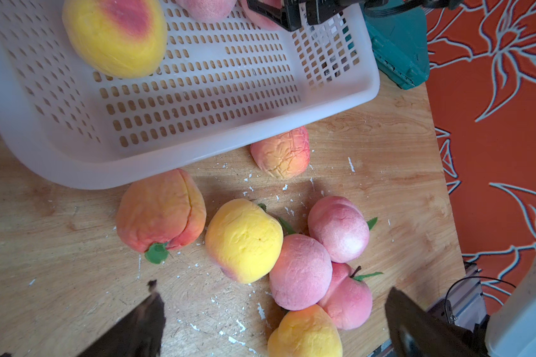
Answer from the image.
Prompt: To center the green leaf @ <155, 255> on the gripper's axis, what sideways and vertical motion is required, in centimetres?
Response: 10 left; 5 down

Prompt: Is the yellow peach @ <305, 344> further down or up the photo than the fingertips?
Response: Down.

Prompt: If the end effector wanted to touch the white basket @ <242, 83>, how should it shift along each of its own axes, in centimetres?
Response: 3 left; 7 up; 25 forward

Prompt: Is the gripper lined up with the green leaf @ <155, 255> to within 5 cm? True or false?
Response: False.

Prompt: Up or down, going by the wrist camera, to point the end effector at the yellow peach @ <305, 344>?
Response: down

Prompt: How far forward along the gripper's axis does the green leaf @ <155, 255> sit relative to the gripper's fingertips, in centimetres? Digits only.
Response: 8

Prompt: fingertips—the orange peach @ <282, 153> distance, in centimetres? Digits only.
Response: 17

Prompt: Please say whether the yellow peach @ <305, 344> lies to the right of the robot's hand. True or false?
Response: True.

